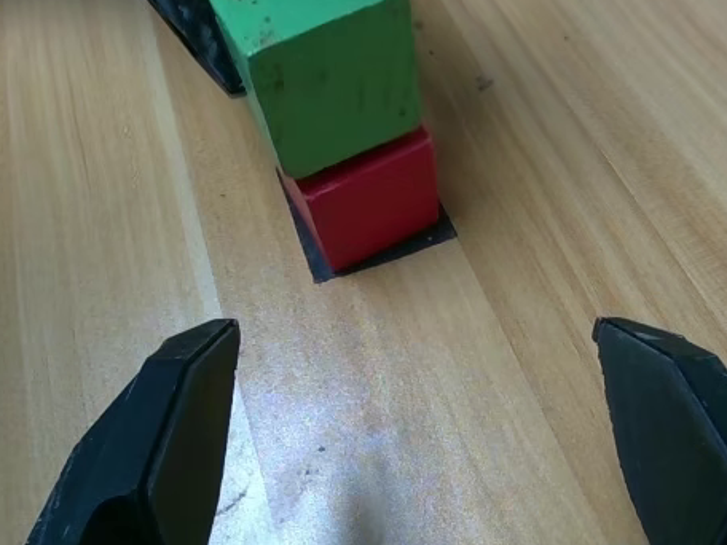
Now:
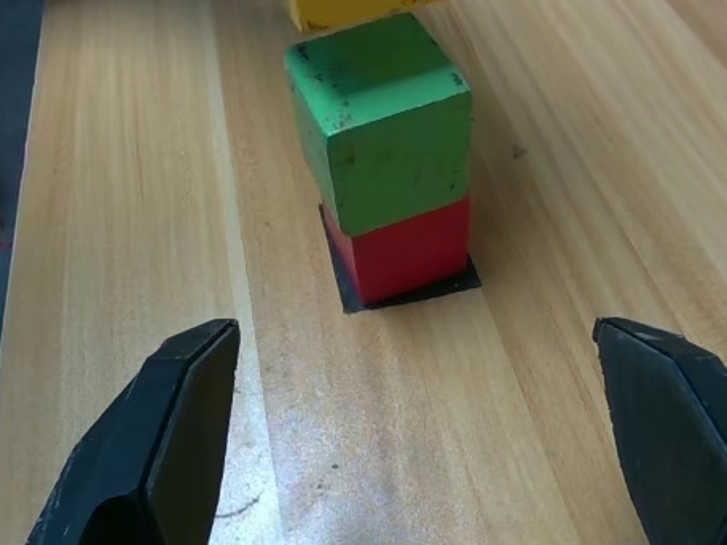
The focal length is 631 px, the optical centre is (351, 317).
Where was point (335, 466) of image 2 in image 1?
[321, 448]
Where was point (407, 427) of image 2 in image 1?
[393, 399]
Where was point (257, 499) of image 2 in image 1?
[244, 493]
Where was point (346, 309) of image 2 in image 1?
[317, 279]
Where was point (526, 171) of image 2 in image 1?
[495, 103]
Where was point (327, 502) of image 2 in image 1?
[317, 488]
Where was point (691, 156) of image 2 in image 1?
[671, 66]
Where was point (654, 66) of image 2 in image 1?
out of view
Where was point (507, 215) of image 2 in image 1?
[478, 155]
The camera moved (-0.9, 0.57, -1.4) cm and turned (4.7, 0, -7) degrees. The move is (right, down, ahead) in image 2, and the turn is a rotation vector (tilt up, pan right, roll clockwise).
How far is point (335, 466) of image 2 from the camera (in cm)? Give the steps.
In image 1: (321, 448)
Lens distortion: small
Corrected for the turn = (321, 448) rotated by (-4.7, 0, 7) degrees = (301, 498)
Parallax in x = 301 - 335 = -34 px
Pixels from centre = 301 - 351 = -50 px
Depth = (focal length * move right - pixels from centre * move ahead) / parallax = (631 * (-0.9) - (-50) * (-1.4)) / (-34) = (-567.9 - 70) / (-34) = -637.9 / (-34) = 18.8 cm
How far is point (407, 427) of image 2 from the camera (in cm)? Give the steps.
In image 1: (393, 399)
Lens distortion: small
Corrected for the turn = (393, 399) rotated by (-4.7, 0, 7) degrees = (380, 457)
Parallax in y = 457 - 427 = 30 px
Pixels from centre = 457 - 317 = 140 px
Depth = (focal length * move down - pixels from centre * move ahead) / parallax = (631 * 0.57 - 140 * (-1.4)) / 30 = (359.67 - (-196)) / 30 = 555.67 / 30 = 18.5 cm
